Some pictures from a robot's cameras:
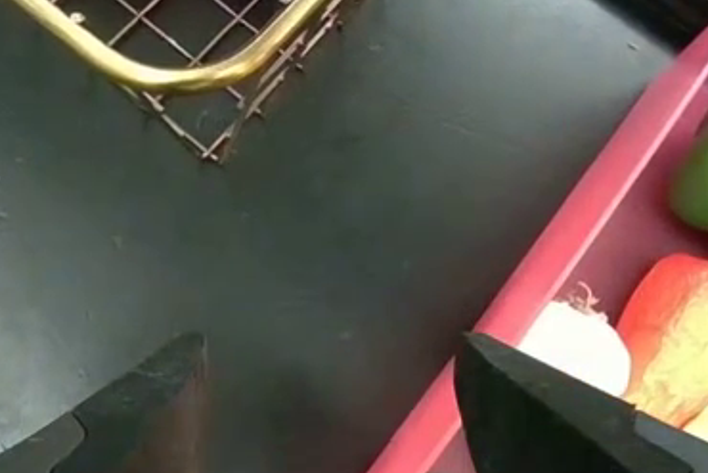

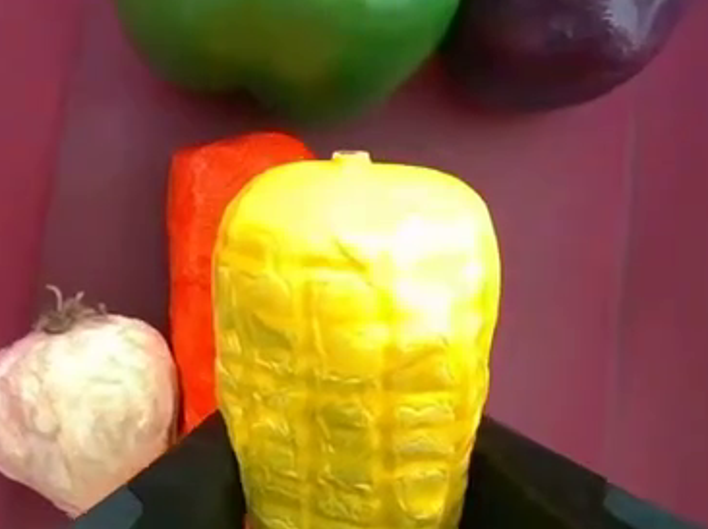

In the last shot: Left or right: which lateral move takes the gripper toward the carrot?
left
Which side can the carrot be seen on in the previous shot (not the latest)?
right
